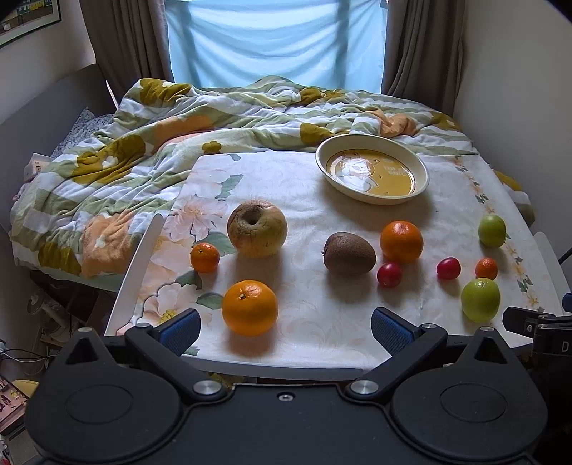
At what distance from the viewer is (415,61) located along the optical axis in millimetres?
1050

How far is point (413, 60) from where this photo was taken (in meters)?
1.053

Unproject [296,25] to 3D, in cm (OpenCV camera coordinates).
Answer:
(6.1, -125.1, 109.6)

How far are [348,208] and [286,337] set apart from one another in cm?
21.1

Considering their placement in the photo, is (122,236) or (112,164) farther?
(112,164)

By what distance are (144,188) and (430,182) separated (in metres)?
0.762

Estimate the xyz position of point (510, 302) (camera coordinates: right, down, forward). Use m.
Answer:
(0.313, 0.073, 0.268)

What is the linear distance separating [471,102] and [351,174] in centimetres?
117.3

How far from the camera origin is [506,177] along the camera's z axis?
0.579 meters

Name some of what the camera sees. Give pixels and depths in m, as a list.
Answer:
- kiwi (349,253): 0.288 m
- rumpled flowered quilt (150,161): 0.837 m
- cloth-covered table (322,322): 0.275 m
- small mandarin (205,257): 0.301 m
- yellow apple (256,228): 0.289 m

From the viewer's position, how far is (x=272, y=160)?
0.467 meters

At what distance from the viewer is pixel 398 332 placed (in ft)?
0.349

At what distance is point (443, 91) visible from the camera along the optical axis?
1.141m

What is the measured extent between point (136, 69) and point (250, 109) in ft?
2.781

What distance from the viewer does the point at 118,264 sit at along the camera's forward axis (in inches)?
23.91

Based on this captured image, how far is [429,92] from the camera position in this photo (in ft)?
3.877

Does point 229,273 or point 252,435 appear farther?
point 229,273

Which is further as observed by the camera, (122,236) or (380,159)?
(122,236)
